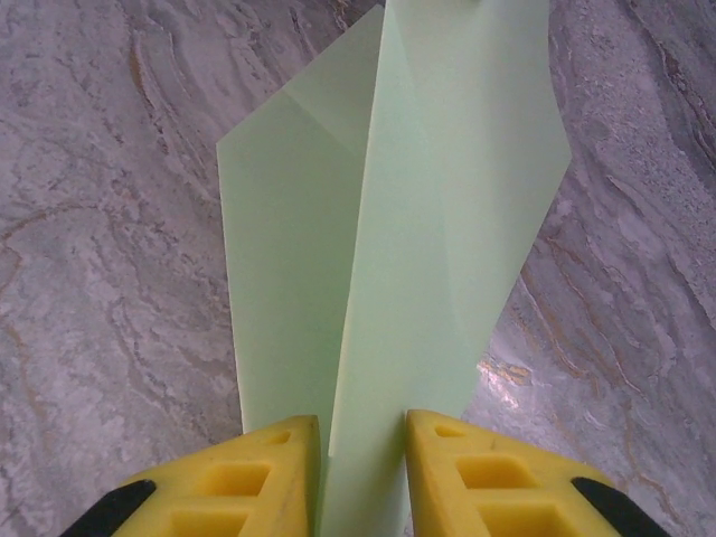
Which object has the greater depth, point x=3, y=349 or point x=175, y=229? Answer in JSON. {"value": "point x=175, y=229"}
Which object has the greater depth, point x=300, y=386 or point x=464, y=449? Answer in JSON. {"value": "point x=300, y=386"}
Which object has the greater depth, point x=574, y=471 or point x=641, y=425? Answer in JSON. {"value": "point x=641, y=425"}
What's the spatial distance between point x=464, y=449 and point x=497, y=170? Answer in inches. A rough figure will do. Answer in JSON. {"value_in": 4}
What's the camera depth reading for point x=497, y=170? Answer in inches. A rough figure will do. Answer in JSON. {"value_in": 6}
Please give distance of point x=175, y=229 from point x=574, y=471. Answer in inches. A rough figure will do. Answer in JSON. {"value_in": 4}
